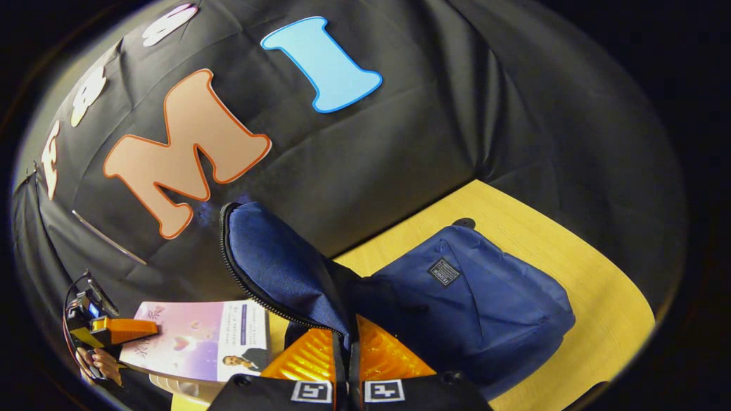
### is the surface at x=330, y=87 behind the surface at x=203, y=268 depth-wise
Yes or no?
No

### Need depth of the surface at x=419, y=308 from the camera. I need it in mm. No need to be exact. Just the number.
273

### Estimate the real-world distance between the surface at x=419, y=308 and the surface at x=203, y=268. I need it in mm. No need to be exact. Just the number.
551

### Which sits in front relative to the camera, the surface at x=473, y=312 or the surface at x=191, y=127?
surface at x=473, y=312

### Please report the distance between the lens and the surface at x=364, y=197. I need it in mm. No need to be exact. Just the number.
503

### What distance is the surface at x=361, y=158 from the camera at? I need it in mm. No need to be exact. Just the number.
461

### What is the Euclidean distance between the surface at x=361, y=158 and the surface at x=330, y=87? I need it in mm. No need to be exact. Just the number.
181

